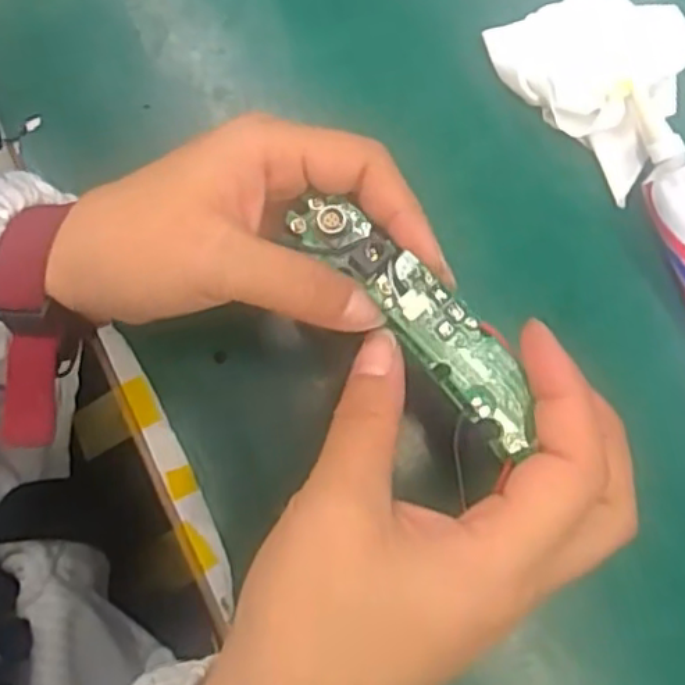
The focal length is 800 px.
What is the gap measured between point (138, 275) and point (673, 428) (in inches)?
8.88

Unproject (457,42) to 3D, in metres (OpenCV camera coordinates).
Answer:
(0.054, -0.140, 0.354)

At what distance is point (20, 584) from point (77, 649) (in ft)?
0.13

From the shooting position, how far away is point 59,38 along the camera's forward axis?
0.35 meters

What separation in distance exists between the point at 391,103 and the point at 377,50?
0.03 m

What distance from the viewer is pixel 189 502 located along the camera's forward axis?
0.33m

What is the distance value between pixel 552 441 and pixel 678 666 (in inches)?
5.89

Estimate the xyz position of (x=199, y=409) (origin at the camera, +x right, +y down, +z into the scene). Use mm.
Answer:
(-59, 24, 338)

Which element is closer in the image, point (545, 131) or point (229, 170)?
point (229, 170)

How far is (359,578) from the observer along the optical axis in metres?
0.22

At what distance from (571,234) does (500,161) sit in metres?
0.04

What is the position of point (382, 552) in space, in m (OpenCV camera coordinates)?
(0.010, 0.051, 0.223)

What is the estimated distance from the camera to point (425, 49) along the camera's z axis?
13.97 inches

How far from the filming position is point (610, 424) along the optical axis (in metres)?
0.26

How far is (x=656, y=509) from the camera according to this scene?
0.34m

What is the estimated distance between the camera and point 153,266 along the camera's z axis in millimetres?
239

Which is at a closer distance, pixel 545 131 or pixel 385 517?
pixel 385 517

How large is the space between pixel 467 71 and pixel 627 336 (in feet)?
0.44

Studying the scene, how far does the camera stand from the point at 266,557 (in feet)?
0.77

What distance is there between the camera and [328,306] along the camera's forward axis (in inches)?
9.73

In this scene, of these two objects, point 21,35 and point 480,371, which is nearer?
point 480,371
